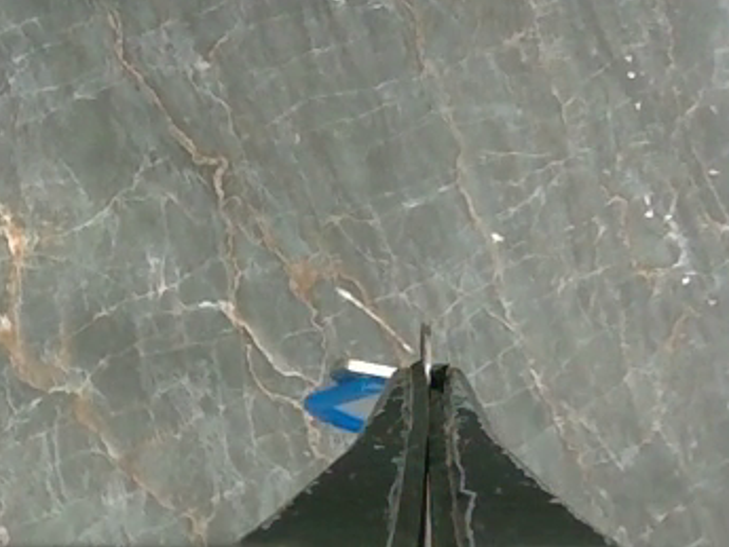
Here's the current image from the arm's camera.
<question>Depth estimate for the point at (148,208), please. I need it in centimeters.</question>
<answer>about 29.3 cm</answer>
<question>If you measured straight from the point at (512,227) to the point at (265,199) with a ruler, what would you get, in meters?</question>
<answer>about 0.095 m</answer>
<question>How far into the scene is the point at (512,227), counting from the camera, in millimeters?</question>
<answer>about 341 mm</answer>
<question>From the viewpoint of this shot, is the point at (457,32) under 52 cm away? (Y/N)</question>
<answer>Y</answer>
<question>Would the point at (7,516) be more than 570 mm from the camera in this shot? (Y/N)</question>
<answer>N</answer>
